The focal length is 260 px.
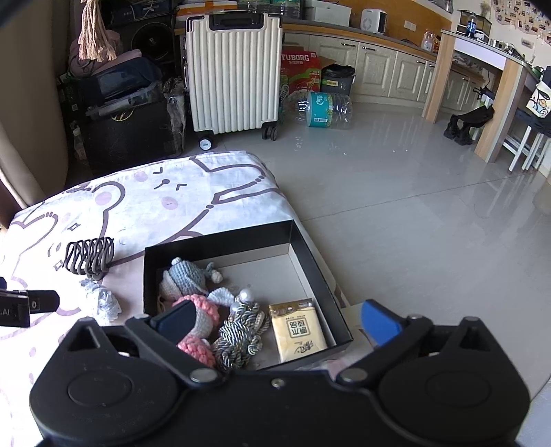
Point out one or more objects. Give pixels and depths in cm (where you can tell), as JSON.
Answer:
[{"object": "yellow packet", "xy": [297, 328], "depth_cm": 27.7}, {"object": "braided rope", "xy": [240, 330]}, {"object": "black box", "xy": [220, 244], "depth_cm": 32.8}, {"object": "glossy tile floor", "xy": [395, 206], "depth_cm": 77.2}, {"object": "big water bottle", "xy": [320, 110]}, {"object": "pink doll", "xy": [203, 309], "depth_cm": 26.2}]

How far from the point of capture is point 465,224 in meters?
0.74

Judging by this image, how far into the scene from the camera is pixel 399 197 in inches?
31.61

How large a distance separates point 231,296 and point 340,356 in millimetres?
152

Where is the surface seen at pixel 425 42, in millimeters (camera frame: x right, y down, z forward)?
(1481, -2006, 1711)

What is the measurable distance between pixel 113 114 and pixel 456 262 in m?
1.21

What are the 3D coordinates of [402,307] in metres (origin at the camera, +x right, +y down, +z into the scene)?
(0.278, 0.157, 0.524)

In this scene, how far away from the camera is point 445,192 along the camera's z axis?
871 mm

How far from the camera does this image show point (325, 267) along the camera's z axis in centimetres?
41.2

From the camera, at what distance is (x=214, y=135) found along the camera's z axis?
3.355 feet

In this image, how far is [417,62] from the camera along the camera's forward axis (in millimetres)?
1404

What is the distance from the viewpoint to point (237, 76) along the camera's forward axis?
790 millimetres

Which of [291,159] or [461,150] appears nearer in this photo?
[291,159]

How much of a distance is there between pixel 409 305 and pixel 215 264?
44.4 centimetres

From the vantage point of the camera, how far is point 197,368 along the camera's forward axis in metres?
0.06

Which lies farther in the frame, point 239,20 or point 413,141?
point 413,141

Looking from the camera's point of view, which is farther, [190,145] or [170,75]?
[170,75]

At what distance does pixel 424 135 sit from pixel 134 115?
1.49 metres
